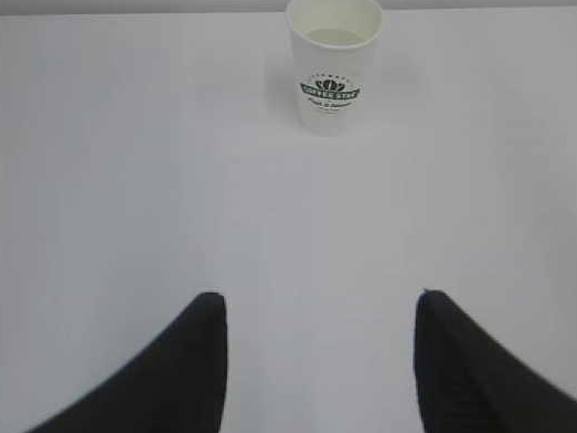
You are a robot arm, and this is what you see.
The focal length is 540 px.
Operator: Please report the distance between the lens and the spot at (x=73, y=54).
[A] 33.8 cm
[B] 60.8 cm
[C] 109.5 cm
[D] 197.1 cm
Robot: [B]
Operator: Would you say the spot at (x=262, y=327) is behind the spot at (x=527, y=77), depth-wise, from the camera's view?
[A] No
[B] Yes
Robot: [A]
Operator: Using depth, how far is the spot at (x=297, y=418) from the spot at (x=334, y=229)?
[A] 7.2 cm
[B] 15.7 cm
[C] 3.3 cm
[D] 34.4 cm
Robot: [B]
Operator: ok so the spot at (x=248, y=362) and the spot at (x=334, y=229), which one is further away from the camera in this shot
[A] the spot at (x=248, y=362)
[B] the spot at (x=334, y=229)
Robot: [B]
Operator: Could you estimate how far the spot at (x=297, y=418) is from the camera?
[A] 36.8 cm
[B] 76.7 cm
Robot: [A]
